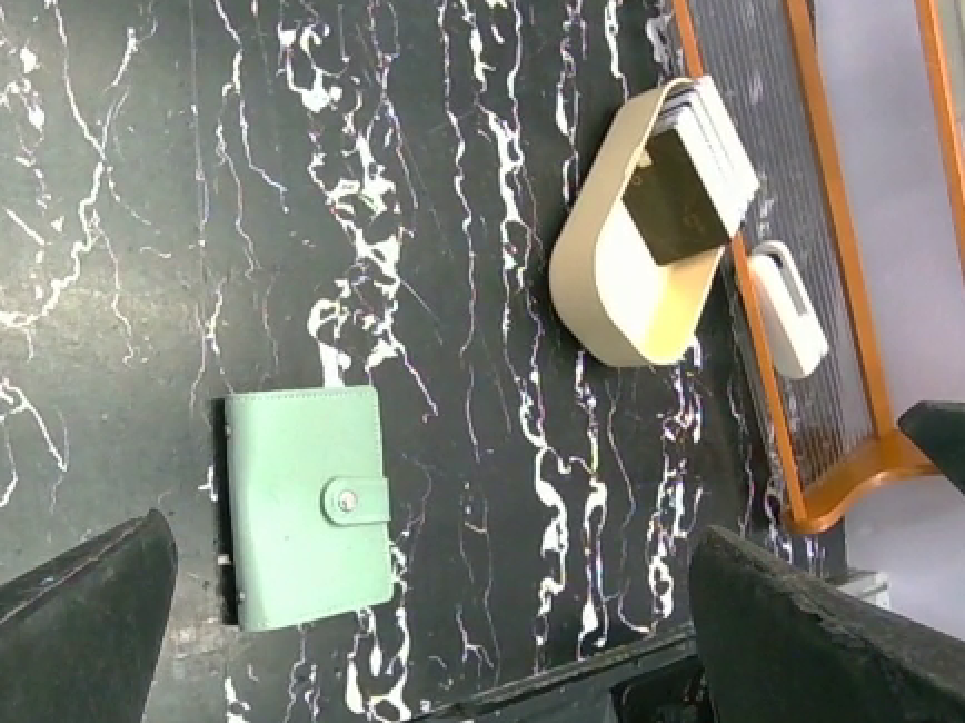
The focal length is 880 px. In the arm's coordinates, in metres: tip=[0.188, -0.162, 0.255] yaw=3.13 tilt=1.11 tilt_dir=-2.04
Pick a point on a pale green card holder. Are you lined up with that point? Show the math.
Pale green card holder: at (307, 481)
Where the gripper would land if lowered vertically: (15, 508)
Gap right in the image ≈ 0.118 m
Gap up in the image ≈ 0.011 m
Image right, in the arm's axes = (cos(yaw), sin(yaw)) = (cos(3.13), sin(3.13)) = (-1.000, 0.012)
Image up, in the arm's axes = (-sin(yaw), cos(yaw)) = (-0.012, -1.000)
Move = gap right · image right + gap up · image up = 0.118 · (-1.000, 0.012) + 0.011 · (-0.012, -1.000) = (-0.118, -0.010) m
New position = tip + move = (0.188, -0.162) + (-0.118, -0.010) = (0.070, -0.172) m
Length of the move = √((-0.118)² + (-0.010)²) = 0.118 m
Lined up (within 0.02 m)? 0.118 ≥ 0.02, so no
